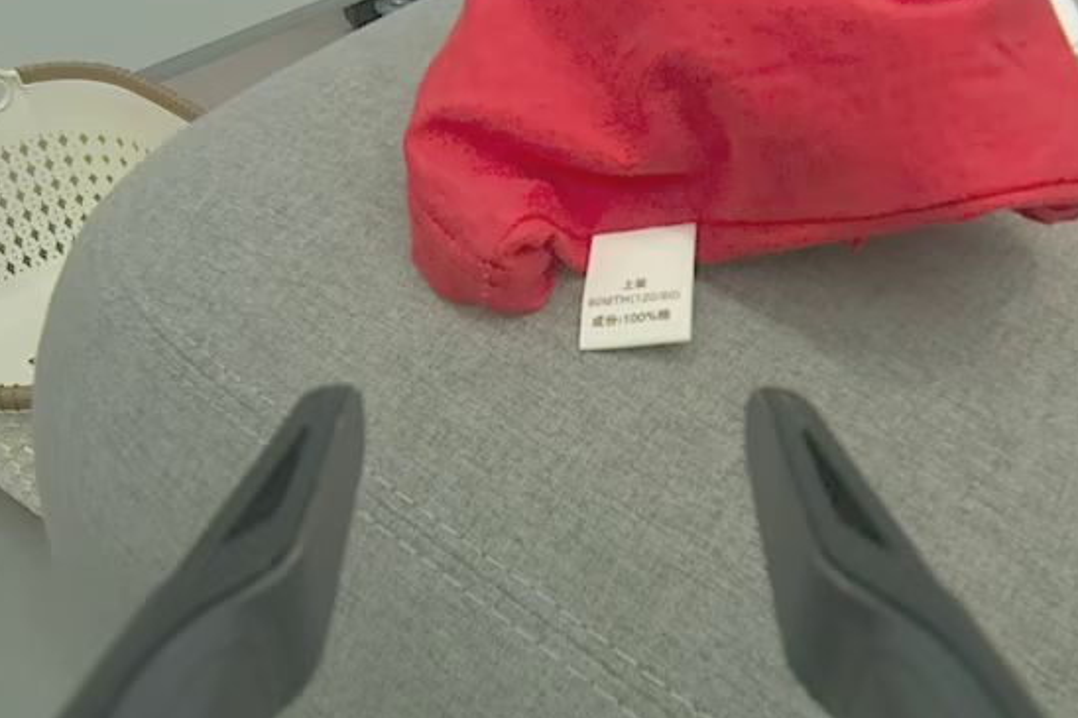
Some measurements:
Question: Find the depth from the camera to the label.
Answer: approx. 21.8 centimetres

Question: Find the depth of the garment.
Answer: approx. 18.6 centimetres

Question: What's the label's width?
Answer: approx. 2.4 centimetres

